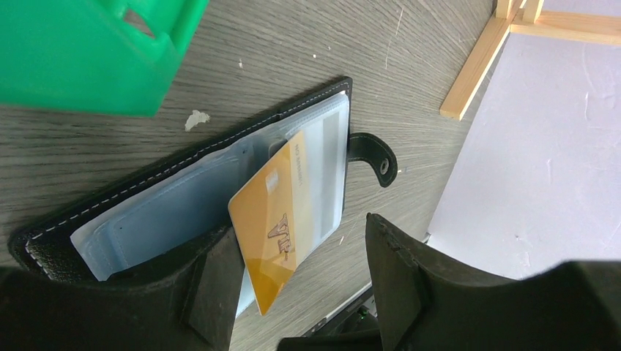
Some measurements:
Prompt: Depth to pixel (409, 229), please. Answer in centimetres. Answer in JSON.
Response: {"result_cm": 46.2}

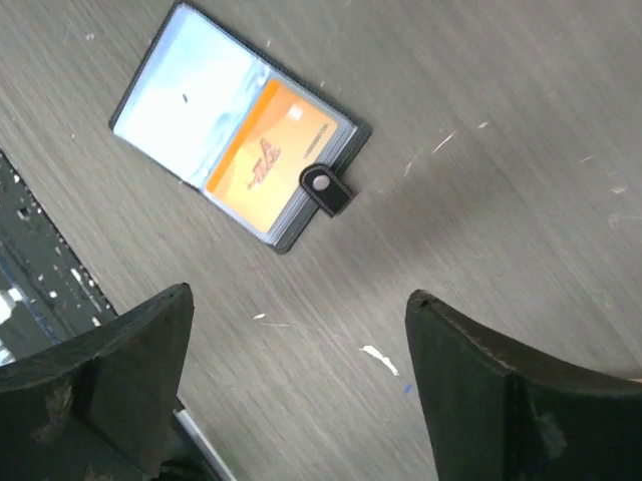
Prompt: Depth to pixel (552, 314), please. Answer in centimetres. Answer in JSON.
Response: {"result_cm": 27.6}

